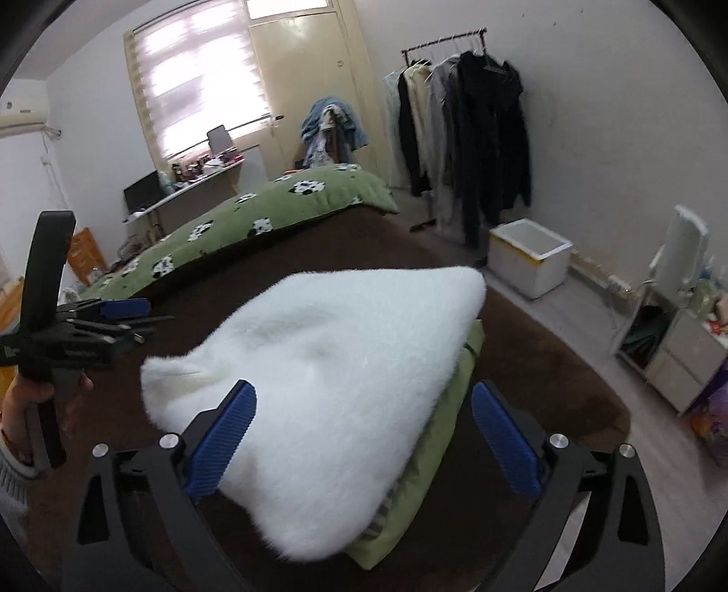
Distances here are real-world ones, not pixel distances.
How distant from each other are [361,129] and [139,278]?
6.052 feet

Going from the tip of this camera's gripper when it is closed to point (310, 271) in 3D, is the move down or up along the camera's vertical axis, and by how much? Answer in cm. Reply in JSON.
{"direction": "up", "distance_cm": 11.6}

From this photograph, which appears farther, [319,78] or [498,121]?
[319,78]

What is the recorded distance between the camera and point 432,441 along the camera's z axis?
27.1cm

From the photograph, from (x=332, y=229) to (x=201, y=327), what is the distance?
1.592ft

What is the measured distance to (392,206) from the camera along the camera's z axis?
1.026m

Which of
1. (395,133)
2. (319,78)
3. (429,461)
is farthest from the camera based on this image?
(319,78)

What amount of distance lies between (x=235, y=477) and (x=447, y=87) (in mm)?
1270

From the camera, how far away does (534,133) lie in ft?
2.948

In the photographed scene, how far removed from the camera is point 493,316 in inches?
17.74

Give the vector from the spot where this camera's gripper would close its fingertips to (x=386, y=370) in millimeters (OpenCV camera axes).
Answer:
(16, 11, 65)

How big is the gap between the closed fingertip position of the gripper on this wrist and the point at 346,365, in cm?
7.1

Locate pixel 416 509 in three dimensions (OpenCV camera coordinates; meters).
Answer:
(0.056, 0.215, 0.232)

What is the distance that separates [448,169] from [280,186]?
2.323 ft

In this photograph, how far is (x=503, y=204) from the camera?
1079mm

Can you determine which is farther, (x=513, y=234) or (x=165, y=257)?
(x=513, y=234)

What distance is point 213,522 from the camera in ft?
0.808

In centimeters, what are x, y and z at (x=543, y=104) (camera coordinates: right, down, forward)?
(76.2, -84.0, 76.6)

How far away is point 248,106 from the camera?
1684mm

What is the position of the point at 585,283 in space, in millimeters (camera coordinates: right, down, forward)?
(1036, -96, 1003)

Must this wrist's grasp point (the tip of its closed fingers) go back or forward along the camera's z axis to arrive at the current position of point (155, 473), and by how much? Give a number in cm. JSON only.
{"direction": "back", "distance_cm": 8.1}

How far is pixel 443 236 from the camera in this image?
4.295 feet

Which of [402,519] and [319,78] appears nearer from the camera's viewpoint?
[402,519]

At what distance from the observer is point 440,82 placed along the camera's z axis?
0.866 metres

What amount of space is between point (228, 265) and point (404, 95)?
109.8 centimetres

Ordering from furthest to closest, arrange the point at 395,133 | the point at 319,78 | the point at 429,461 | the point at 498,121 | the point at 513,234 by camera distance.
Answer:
the point at 319,78 → the point at 395,133 → the point at 513,234 → the point at 498,121 → the point at 429,461

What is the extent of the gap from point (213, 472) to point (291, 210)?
0.920 metres
